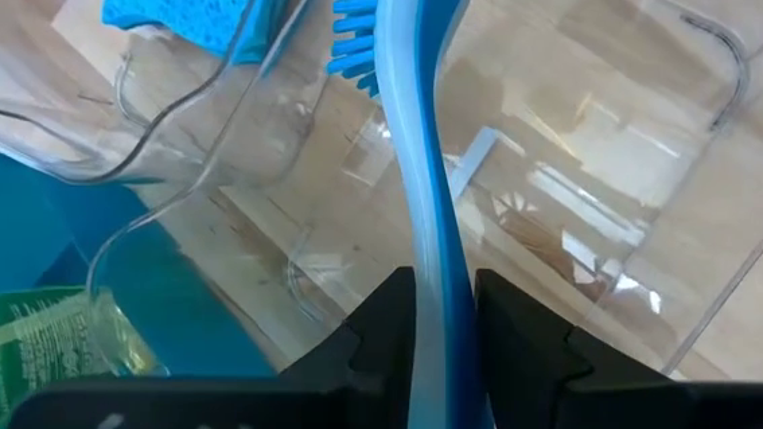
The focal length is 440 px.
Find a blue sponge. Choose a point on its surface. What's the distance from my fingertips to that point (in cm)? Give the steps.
Where the fingertips would meet: pixel (452, 292), depth ≈ 11.0 cm
Blue sponge: pixel (191, 2), depth ≈ 23.9 cm
Forward = object depth - fingertip depth = 23.9 - 11.0 = 12.9 cm
Right of the fingertips ≈ -13.2 cm
Down from the fingertips ≈ -13.8 cm
Distance = sqrt(forward^2 + right^2 + down^2) = sqrt(12.9^2 + (-13.2)^2 + (-13.8)^2) = 23.0 cm
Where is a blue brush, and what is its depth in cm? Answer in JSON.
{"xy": [452, 398], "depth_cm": 8.9}
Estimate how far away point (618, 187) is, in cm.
20.9
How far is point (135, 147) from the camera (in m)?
0.289
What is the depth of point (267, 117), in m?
0.266
